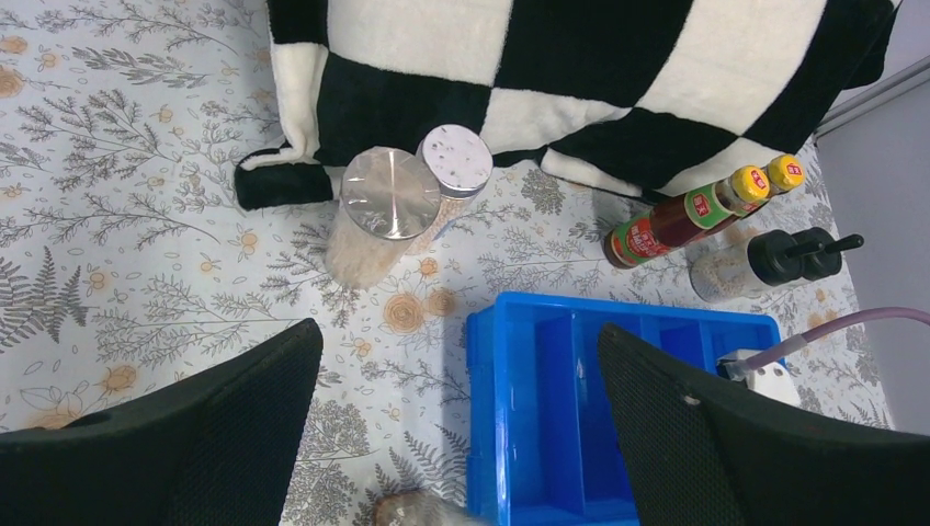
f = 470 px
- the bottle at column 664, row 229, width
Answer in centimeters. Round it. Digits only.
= 4
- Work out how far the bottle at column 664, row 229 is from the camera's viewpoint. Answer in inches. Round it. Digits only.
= 19
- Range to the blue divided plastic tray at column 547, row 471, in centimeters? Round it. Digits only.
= 46
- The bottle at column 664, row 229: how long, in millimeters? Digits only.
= 189
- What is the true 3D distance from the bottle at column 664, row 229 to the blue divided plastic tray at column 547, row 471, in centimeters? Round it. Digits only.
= 27
